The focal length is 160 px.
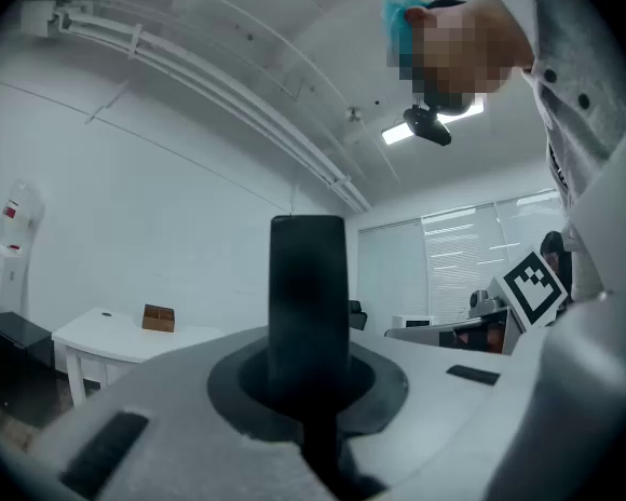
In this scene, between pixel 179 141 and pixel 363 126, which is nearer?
pixel 179 141

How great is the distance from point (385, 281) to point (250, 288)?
6.531 ft

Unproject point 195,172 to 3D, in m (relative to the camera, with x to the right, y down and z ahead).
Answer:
(-1.183, -0.791, 1.309)

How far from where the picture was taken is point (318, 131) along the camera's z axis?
241.3cm

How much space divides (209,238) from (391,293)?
8.266ft

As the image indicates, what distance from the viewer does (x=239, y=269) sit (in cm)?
154.0

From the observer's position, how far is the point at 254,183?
1780mm

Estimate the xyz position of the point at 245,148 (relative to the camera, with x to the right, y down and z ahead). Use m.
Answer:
(-0.845, -1.298, 1.742)

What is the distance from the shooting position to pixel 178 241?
1.17m

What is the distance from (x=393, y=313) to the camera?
2275 millimetres

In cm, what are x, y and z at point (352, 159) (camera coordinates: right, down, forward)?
(78.2, -175.1, 284.9)

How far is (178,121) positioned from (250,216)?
143.8cm

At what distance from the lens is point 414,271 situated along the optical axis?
2.19 metres

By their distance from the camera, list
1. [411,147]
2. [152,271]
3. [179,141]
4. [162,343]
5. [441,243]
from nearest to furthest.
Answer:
1. [162,343]
2. [152,271]
3. [179,141]
4. [441,243]
5. [411,147]

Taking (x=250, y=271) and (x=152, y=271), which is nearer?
(x=152, y=271)

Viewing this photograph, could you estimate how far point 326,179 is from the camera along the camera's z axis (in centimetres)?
235.8

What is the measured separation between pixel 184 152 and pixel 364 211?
293.0 cm

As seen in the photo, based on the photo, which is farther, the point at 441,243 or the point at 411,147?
the point at 411,147

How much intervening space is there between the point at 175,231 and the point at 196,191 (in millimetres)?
453

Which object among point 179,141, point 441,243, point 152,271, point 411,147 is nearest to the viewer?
point 152,271

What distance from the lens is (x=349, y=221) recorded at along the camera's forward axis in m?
3.04

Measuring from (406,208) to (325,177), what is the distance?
1424 millimetres

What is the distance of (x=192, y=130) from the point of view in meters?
1.27
